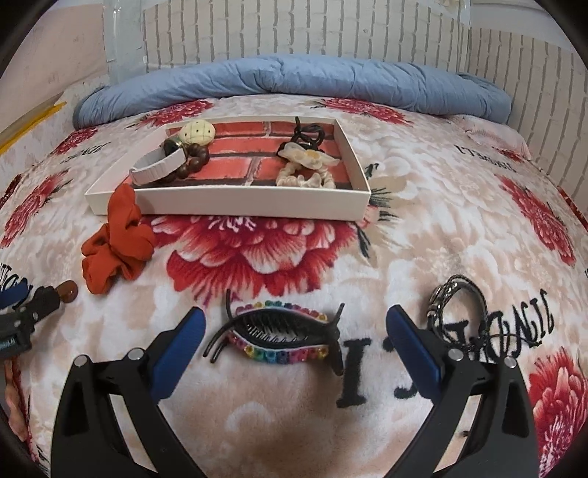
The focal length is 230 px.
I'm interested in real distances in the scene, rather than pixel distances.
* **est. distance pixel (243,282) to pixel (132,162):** 290 mm.
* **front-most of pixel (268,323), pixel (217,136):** Pixel (268,323).
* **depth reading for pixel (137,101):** 582 mm.
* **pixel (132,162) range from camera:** 274 mm.
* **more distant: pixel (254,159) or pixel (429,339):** Pixel (254,159).
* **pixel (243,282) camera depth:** 163 mm.
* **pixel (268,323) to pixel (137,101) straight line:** 940 mm.
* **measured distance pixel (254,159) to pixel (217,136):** 131 mm.
